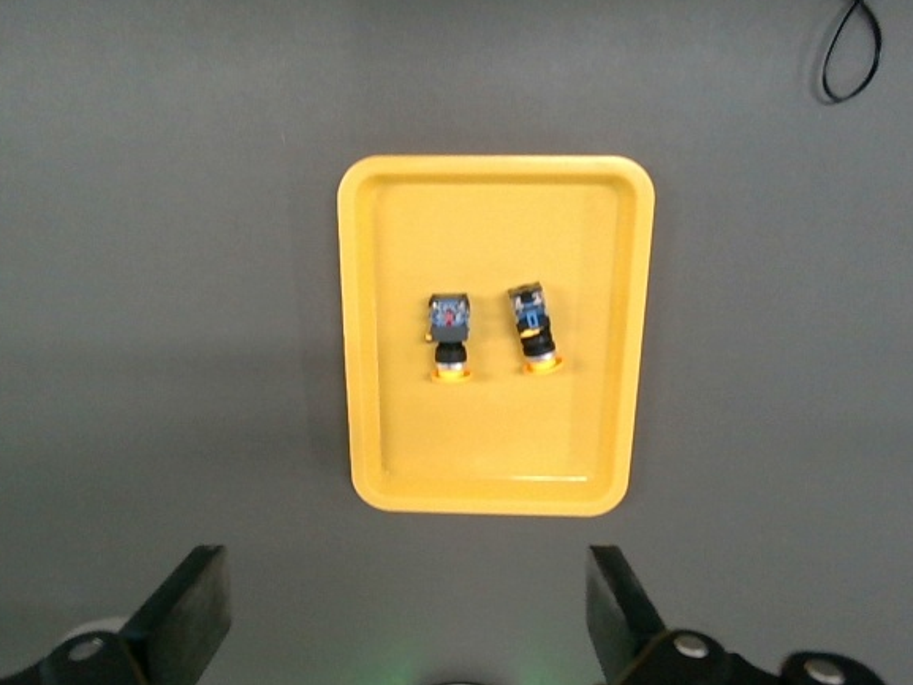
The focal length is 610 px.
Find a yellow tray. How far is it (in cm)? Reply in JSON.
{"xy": [507, 440], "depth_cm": 60.8}
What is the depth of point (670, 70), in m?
0.501
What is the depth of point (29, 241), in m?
0.582
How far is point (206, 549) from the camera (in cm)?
14.5
